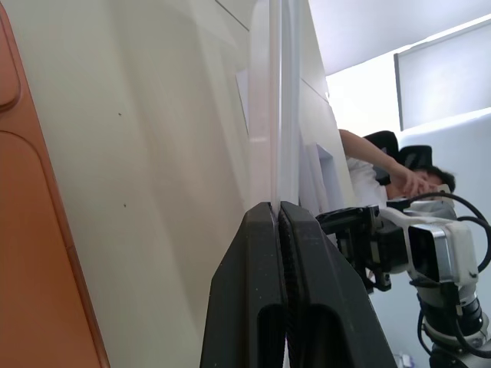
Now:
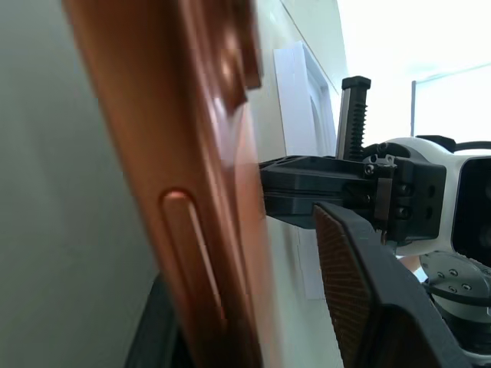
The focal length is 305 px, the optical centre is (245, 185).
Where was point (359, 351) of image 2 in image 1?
on the gripper
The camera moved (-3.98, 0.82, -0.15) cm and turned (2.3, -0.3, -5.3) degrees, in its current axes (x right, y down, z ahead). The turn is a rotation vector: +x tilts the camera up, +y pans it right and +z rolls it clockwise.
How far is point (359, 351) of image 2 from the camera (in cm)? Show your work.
In image 1: it moves with the camera, so can't triangulate
Depth ≈ 6.0 cm
